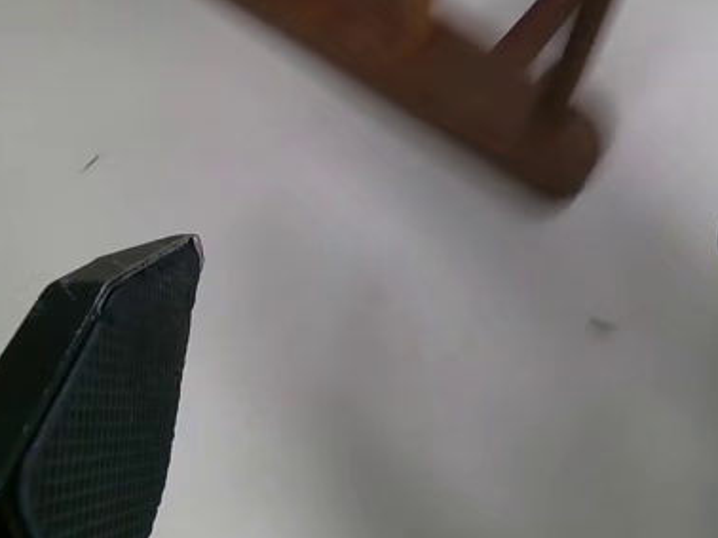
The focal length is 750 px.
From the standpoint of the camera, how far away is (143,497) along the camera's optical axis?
81 millimetres

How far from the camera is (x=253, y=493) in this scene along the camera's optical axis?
0.474 feet

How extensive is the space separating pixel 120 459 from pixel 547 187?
13.1 centimetres

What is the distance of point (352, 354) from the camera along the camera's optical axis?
0.16 meters

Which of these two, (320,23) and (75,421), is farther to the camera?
(320,23)

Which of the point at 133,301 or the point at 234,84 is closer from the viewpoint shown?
the point at 133,301

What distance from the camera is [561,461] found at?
153 mm

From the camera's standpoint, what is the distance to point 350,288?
168 mm

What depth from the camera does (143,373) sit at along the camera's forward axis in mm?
81

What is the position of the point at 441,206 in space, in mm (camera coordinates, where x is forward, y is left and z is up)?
(180, -20, 15)

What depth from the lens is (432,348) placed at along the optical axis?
0.537ft

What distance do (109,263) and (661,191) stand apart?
141 mm

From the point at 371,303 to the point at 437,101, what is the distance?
0.06 m

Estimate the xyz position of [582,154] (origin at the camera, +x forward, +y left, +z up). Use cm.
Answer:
(18.0, -5.5, 2.8)

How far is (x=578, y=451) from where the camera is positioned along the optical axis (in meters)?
0.15

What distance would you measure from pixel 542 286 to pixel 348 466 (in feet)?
0.20

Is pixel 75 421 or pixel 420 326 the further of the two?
pixel 420 326

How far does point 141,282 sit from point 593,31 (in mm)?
114

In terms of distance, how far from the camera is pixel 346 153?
185mm

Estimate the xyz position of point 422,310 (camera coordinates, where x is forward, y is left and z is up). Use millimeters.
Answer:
(168, -14, -9)

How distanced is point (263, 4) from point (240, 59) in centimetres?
1.7
